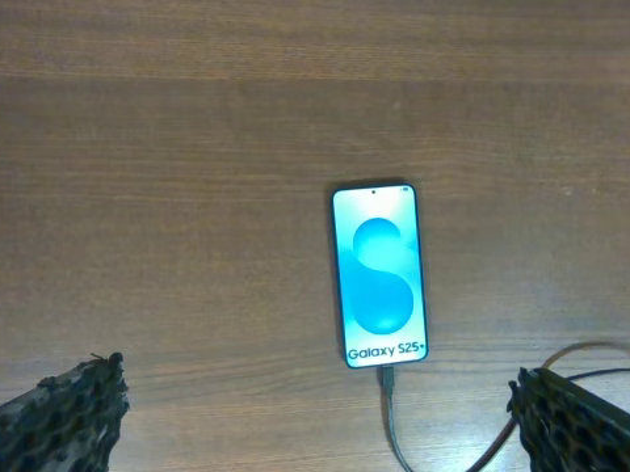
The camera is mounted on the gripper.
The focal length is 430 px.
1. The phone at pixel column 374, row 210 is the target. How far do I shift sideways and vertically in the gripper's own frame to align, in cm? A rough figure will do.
The gripper should go 4 cm right and 7 cm down.
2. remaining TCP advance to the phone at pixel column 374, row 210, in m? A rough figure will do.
Still 0.27 m.
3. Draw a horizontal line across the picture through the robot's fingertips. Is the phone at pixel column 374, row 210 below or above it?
The phone at pixel column 374, row 210 appears above the robot's fingertips in the picture.
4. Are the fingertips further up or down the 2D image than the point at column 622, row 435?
In the 2D image, the fingertips appear further up.
